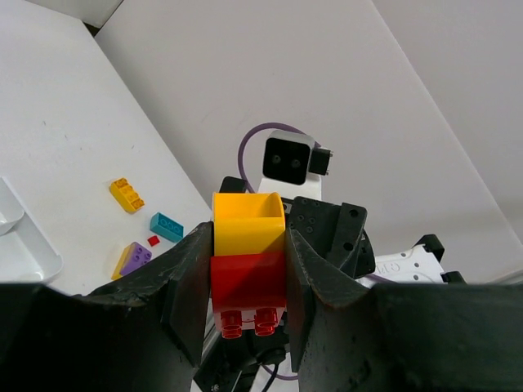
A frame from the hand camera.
Which way the teal brick at [164, 226] moves to reach the yellow lego at [249, 220], left or right in the image: right.
For the purple brick at [139, 256] to get to the yellow lego at [249, 220], it must be dragged across the image to the right.
Pushing the yellow lego at [249, 220] to the teal brick at [164, 226] moves it, in depth from the camera, farther
the purple brick at [139, 256] is the destination; in depth from the camera, the yellow lego at [249, 220] goes farther
